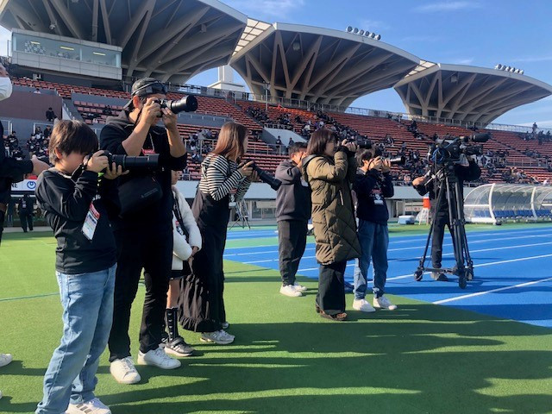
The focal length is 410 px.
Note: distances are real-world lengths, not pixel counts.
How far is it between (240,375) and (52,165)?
1.88m

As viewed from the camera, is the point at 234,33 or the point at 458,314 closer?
the point at 458,314

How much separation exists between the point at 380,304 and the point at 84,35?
41.3m

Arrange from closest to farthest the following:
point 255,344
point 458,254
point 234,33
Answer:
point 255,344 → point 458,254 → point 234,33

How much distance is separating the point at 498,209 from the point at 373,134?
2127 cm

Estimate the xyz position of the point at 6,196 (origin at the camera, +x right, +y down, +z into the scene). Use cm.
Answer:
(-183, -7, 279)

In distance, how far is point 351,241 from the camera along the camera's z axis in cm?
417

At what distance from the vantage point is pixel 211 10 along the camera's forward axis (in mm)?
36812

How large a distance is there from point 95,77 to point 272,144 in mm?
16482

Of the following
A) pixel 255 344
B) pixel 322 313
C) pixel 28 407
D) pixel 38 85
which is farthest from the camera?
pixel 38 85

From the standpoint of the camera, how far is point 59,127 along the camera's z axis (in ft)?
7.34

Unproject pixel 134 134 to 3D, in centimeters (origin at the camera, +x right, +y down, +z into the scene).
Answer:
(-90, -46, 262)

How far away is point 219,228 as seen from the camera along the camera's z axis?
369cm

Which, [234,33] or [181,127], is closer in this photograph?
[181,127]

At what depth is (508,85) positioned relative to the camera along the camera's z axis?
187 ft

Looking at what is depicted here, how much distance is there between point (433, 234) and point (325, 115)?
128ft

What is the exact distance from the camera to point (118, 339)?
2871 mm

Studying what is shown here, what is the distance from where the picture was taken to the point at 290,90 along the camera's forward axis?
51.7 meters

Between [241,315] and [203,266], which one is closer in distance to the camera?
[203,266]

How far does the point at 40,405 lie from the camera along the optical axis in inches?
83.7

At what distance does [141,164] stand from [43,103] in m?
29.8

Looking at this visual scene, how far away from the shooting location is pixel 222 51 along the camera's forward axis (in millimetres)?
43438

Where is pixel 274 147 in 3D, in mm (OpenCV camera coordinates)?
(-102, -4703, 32312)
